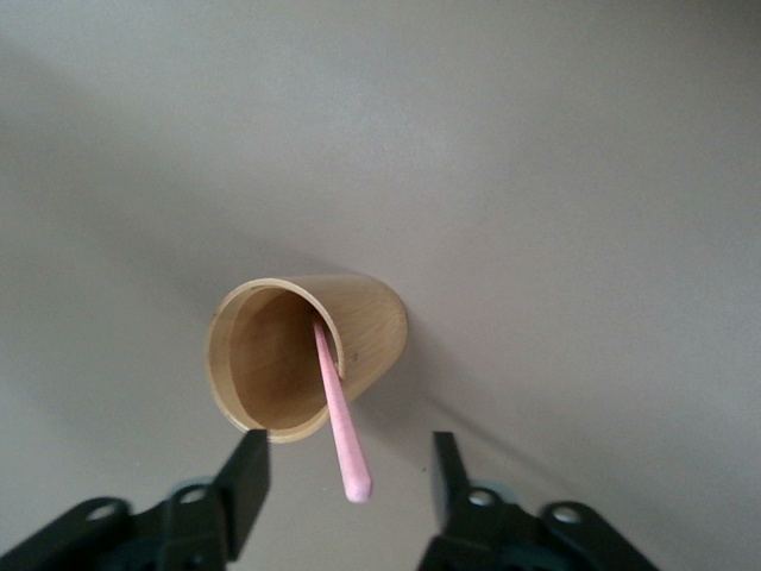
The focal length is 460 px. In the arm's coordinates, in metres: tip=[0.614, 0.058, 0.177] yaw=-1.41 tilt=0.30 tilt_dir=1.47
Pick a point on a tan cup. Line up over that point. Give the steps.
Tan cup: at (263, 363)
Spot straight below the gripper: (353, 454)
Error right in the image: about -0.092 m
Error up in the image: about 0.010 m
Image right, in the arm's axes = (cos(yaw), sin(yaw)) = (cos(-1.41), sin(-1.41)) = (0.160, -0.987)
Image up, in the arm's axes = (-sin(yaw), cos(yaw)) = (0.987, 0.160)
Move = error right * image right + error up * image up = -0.092 * (0.160, -0.987) + 0.010 * (0.987, 0.160) = (-0.005, 0.092) m
Goal = tip + move = (0.614, 0.058) + (-0.005, 0.092) = (0.609, 0.150) m
Length of the move = sqrt((-0.005)^2 + 0.092^2) = 0.092 m
Lined up already (within 0.02 m)? 0.092 >= 0.02, so no
